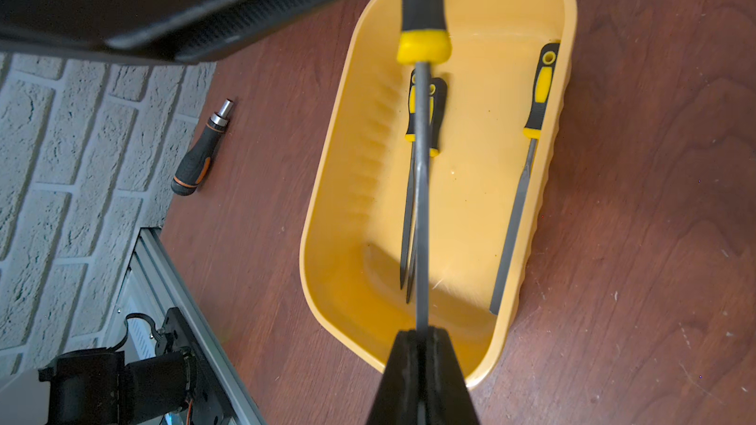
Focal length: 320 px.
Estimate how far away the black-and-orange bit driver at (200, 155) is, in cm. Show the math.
Actual size ≈ 15.3 cm
Edge pixels: (178, 195), (232, 100)
Apparent size = √((232 - 178)² + (195 - 100)²) = 109 px
Distance = focal length × actual size / apparent size = 320 × 15.3 / 109 = 44.9 cm
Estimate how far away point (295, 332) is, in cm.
32.9
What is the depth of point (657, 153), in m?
0.183
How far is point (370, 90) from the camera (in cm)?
26.7
